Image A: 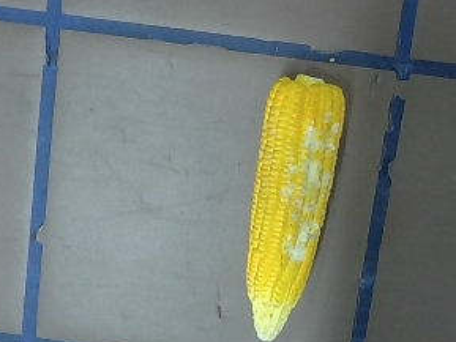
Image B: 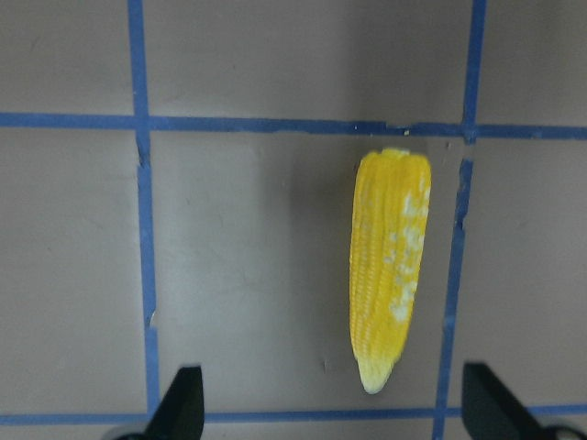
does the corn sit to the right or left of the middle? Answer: right
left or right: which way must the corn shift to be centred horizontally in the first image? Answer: left
